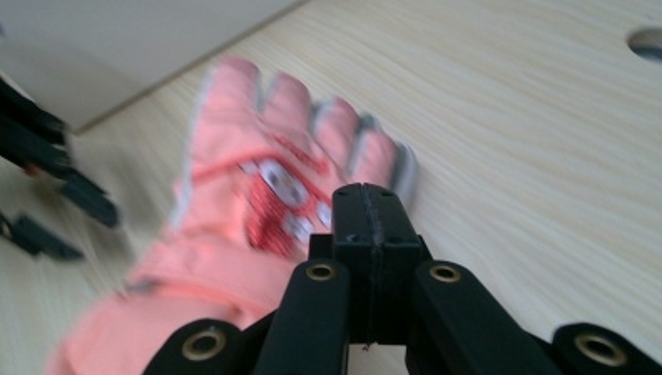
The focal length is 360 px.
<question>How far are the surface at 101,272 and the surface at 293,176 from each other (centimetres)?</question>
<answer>15.5</answer>
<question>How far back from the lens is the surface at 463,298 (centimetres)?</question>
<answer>6.4</answer>
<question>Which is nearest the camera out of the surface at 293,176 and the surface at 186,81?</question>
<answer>surface at 293,176</answer>
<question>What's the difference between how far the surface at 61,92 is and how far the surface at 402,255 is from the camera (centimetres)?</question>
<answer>22.1</answer>
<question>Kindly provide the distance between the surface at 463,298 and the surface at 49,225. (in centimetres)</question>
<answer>31.0</answer>
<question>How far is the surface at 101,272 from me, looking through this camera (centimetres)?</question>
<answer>23.8</answer>
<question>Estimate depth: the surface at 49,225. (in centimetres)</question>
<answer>26.7</answer>
